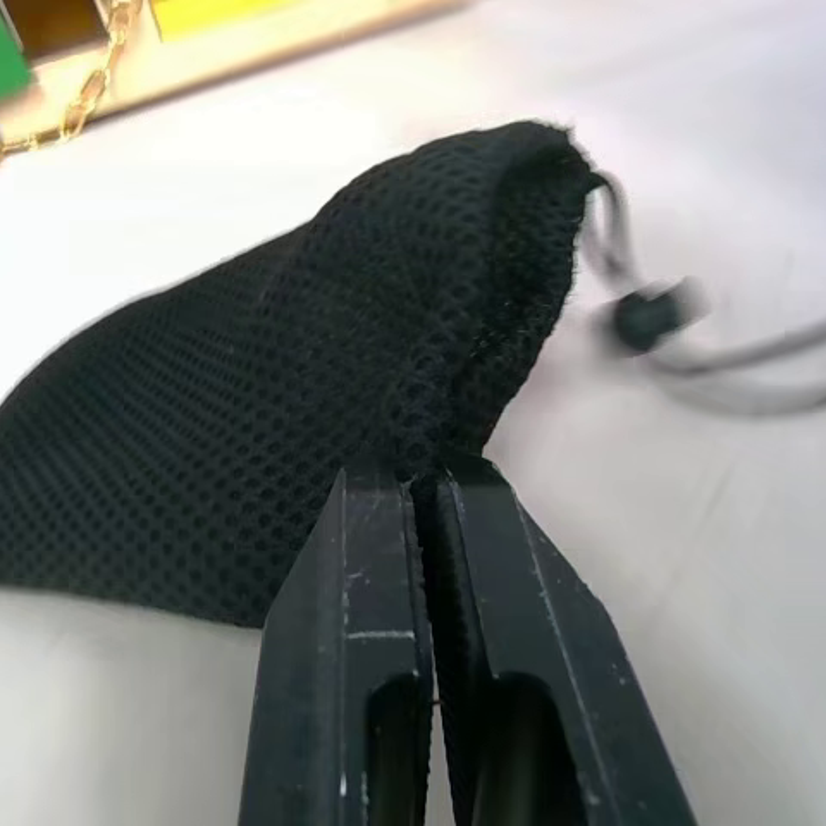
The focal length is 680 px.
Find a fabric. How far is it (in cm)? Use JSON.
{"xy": [155, 472], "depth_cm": 13.8}
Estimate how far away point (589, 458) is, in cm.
13.9
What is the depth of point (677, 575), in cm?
11.8
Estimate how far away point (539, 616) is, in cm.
6.4
